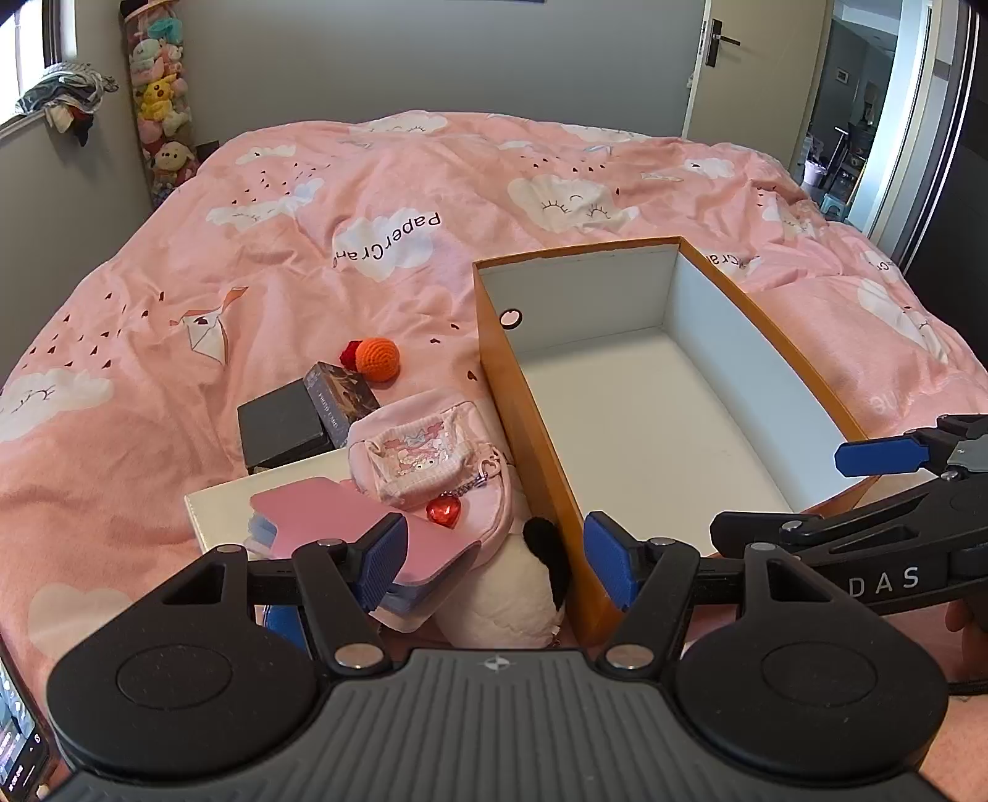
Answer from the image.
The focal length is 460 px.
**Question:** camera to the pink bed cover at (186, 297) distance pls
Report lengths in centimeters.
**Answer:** 45.1 centimeters or so.

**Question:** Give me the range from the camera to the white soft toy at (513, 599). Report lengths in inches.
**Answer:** Looks like 9.1 inches.

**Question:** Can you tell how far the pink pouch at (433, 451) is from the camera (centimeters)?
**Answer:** Roughly 26.3 centimeters.

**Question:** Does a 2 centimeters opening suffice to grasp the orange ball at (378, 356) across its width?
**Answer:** nope

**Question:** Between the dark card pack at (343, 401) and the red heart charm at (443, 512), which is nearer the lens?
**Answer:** Pretty sure it's the red heart charm.

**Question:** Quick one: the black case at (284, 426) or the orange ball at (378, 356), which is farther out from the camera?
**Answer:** It would be the orange ball.

